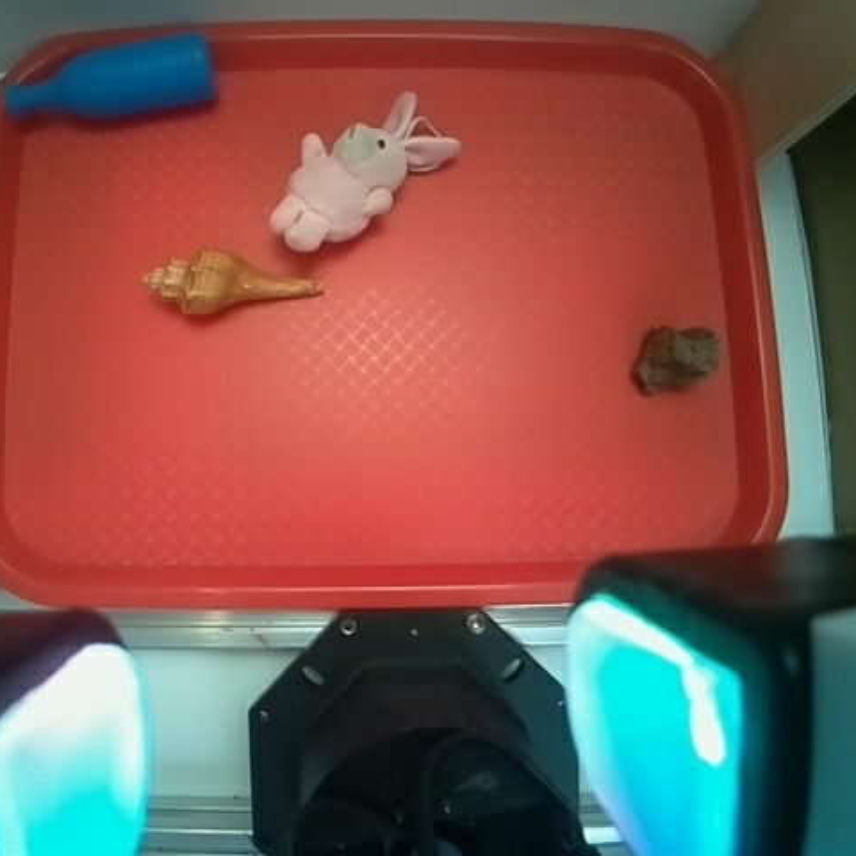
Compared to 0.014 m, is the blue bottle wider? Yes
